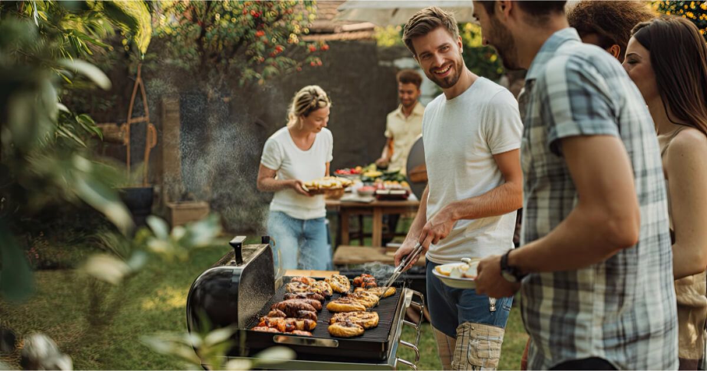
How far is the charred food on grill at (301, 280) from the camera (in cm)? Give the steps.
Opposite edges: (290, 279), (316, 281)
Physical span: about 14.5 cm
Span in the image = sqrt((316 - 290)^2 + (281 - 279)^2) = 26 px
Focal length: about 560 px
Depth = focal length * physical span / span in the image = 560 * 14.5 / 26 = 312.3 cm
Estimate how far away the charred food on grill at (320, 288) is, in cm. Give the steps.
Opposite edges: (311, 283), (331, 296)
Physical span: about 12.7 cm
Span in the image = sqrt((331 - 311)^2 + (296 - 283)^2) = 24 px
Depth = focal length * physical span / span in the image = 560 * 12.7 / 24 = 296.3 cm
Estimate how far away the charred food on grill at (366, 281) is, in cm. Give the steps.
Opposite edges: (352, 281), (376, 281)
Physical span: about 13.6 cm
Span in the image = 376 - 352 = 24 px
Depth = focal length * physical span / span in the image = 560 * 13.6 / 24 = 317.3 cm
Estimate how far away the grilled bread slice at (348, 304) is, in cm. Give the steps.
Opposite edges: (326, 308), (365, 306)
Physical span: about 19.1 cm
Span in the image = sqrt((365 - 326)^2 + (308 - 306)^2) = 39 px
Depth = focal length * physical span / span in the image = 560 * 19.1 / 39 = 274.3 cm
